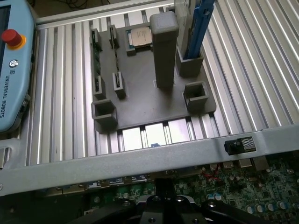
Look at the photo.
Quick one: depth of the teach pendant seen at x=11, y=70? [centimeters] Roughly is fine. Don't use digits.
Answer: Thirty-three centimetres
Which sits in front relative to the camera, the processor chip seen at x=140, y=37 or the tall post seen at x=164, y=46?
Answer: The tall post
Which sits closer to the camera, the surface at x=289, y=89 or the surface at x=234, y=183, in this frame?
Answer: The surface at x=234, y=183
In this picture, how far from the camera is the surface at x=196, y=72? [centimeters] Roughly is fine. Don't use digits.
Answer: Thirty-three centimetres
Tell me how far it is between the tall post seen at x=164, y=46 and the teach pendant seen at x=11, y=70. [centimeters] Roughly is fine. Don't use digits.
Answer: Twenty-nine centimetres
